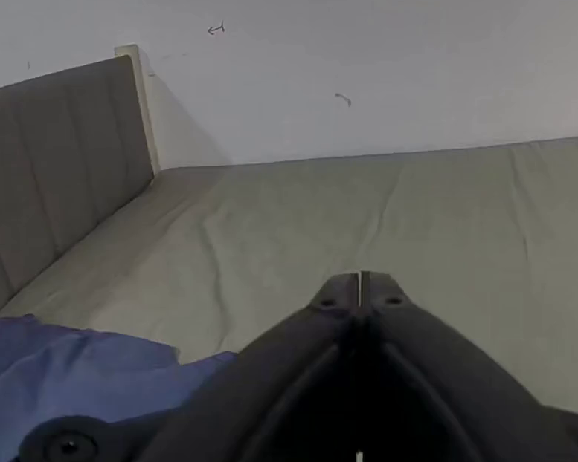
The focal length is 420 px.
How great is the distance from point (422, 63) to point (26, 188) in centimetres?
96.4

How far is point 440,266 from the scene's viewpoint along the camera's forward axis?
0.638m

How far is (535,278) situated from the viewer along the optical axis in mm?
553

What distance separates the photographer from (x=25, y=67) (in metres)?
1.217

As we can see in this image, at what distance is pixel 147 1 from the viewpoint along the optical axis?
1.040 metres

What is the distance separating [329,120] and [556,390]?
890 mm

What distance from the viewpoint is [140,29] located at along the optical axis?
1083mm

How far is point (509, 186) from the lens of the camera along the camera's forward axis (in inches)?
32.24

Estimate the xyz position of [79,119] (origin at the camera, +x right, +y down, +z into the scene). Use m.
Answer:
(-0.483, -0.222, 0.877)

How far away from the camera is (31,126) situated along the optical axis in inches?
28.85

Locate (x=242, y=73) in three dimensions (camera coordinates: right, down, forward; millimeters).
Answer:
(-136, -421, 1092)

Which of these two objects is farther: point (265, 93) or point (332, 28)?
point (265, 93)

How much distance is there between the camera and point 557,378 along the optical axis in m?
0.401

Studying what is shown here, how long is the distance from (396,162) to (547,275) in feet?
1.865

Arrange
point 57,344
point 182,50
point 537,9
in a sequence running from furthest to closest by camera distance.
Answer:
point 182,50 > point 537,9 > point 57,344

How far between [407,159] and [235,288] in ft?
1.983

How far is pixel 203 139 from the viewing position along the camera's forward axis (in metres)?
1.208

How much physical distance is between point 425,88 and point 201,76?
0.619 metres

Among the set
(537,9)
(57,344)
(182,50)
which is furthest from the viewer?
(182,50)

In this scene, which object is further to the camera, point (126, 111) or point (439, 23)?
point (126, 111)

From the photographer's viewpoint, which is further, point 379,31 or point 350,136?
point 350,136

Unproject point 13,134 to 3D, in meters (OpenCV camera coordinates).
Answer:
(-0.523, -0.140, 0.687)

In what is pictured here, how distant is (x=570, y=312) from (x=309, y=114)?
835 millimetres
